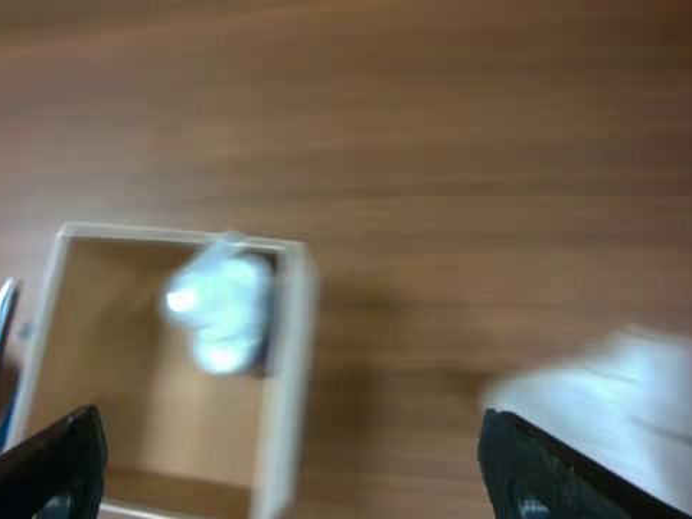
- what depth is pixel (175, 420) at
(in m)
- 0.397 m, roughly.
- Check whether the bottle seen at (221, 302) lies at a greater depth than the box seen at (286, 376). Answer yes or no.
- No
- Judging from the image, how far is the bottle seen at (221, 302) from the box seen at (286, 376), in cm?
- I'd say 7.8 cm.
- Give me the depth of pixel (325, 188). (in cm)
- Its depth is about 44.2 cm.
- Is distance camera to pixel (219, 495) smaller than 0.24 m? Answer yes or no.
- No
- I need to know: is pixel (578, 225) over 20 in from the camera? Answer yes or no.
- No
